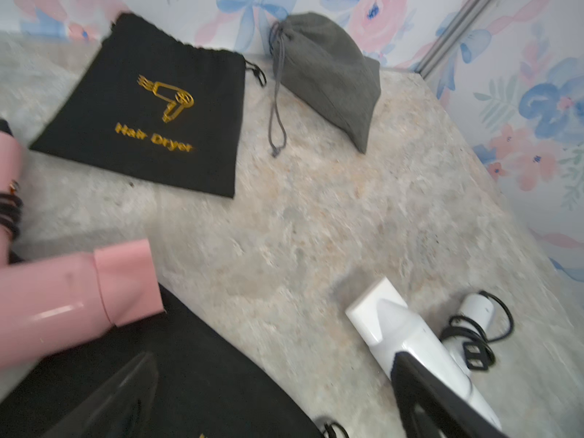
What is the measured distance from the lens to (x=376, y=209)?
397 mm

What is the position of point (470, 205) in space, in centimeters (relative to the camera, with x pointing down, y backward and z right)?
(-2.3, -49.4, 33.9)

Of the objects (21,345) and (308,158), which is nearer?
(21,345)

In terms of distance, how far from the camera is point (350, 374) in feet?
0.894

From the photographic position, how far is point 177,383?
20.9 cm

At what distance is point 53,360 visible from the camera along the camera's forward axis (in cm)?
18.2

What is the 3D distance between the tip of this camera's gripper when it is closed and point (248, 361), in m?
0.165

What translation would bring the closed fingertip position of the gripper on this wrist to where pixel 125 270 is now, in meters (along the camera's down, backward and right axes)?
(-0.014, -0.089, -0.125)

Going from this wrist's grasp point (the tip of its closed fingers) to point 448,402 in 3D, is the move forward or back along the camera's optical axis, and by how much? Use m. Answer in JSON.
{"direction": "back", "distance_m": 0.024}

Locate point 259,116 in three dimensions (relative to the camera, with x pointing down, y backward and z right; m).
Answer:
(-0.153, -0.390, -0.053)

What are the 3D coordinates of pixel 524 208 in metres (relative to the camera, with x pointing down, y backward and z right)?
(-0.021, -0.587, 0.517)

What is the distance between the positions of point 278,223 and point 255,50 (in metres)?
0.354

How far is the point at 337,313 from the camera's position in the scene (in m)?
0.297

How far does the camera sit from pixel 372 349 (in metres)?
0.266

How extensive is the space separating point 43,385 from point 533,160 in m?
0.839

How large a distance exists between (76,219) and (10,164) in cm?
6.6

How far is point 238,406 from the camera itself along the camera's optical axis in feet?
0.712

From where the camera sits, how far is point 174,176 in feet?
0.937

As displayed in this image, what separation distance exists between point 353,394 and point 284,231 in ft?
0.608

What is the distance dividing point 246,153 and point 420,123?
41.9 centimetres

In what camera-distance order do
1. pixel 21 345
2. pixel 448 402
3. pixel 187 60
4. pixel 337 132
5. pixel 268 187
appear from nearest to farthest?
1. pixel 448 402
2. pixel 21 345
3. pixel 268 187
4. pixel 187 60
5. pixel 337 132

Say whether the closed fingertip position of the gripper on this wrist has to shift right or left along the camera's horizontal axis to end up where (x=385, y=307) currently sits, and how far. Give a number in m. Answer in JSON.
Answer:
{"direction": "right", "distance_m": 0.105}

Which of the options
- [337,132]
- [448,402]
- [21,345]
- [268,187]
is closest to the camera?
[448,402]

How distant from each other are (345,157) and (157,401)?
0.389 metres

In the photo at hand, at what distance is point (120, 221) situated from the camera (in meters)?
0.249

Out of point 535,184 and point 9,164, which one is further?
point 535,184

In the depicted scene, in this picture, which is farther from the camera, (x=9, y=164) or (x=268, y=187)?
(x=268, y=187)
